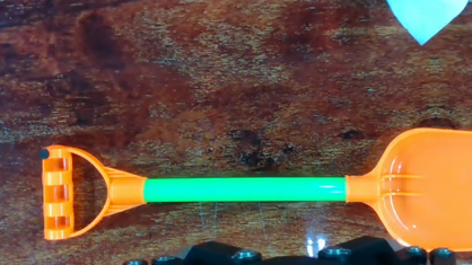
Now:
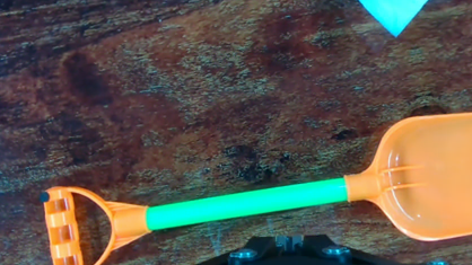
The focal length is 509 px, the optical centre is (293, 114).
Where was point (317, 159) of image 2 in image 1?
[321, 155]
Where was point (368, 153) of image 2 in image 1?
[372, 157]
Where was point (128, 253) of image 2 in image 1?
[120, 220]
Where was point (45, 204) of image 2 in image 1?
[44, 161]
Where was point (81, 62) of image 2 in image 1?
[98, 23]
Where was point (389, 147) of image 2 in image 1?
[393, 153]
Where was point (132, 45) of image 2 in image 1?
[152, 14]
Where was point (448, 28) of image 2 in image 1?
[471, 43]
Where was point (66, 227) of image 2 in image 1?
[61, 186]
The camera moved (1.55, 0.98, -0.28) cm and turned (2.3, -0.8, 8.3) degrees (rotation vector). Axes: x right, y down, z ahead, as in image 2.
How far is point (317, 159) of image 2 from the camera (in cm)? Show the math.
Same point in image 1: (321, 155)
Lens distortion: small
With the camera's turn undone = (321, 155) rotated by (-2.3, 0.8, -8.3) degrees = (335, 171)
Parallax in x = 335 - 317 = 18 px
Pixels from centre = 335 - 293 = 42 px
Depth = (focal length * move right - pixels from centre * move ahead) / parallax = (509 * 1.55 - 42 * (-0.28)) / 18 = (788.95 - (-11.76)) / 18 = 800.71 / 18 = 44.5 cm
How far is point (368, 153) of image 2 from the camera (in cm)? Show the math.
Same point in image 1: (372, 157)
Lens distortion: small
With the camera's turn undone = (372, 157) rotated by (-2.3, 0.8, -8.3) degrees = (386, 165)
Parallax in x = 386 - 368 = 18 px
Pixels from centre = 386 - 293 = 93 px
Depth = (focal length * move right - pixels from centre * move ahead) / parallax = (509 * 1.55 - 93 * (-0.28)) / 18 = (788.95 - (-26.04)) / 18 = 814.99 / 18 = 45.3 cm
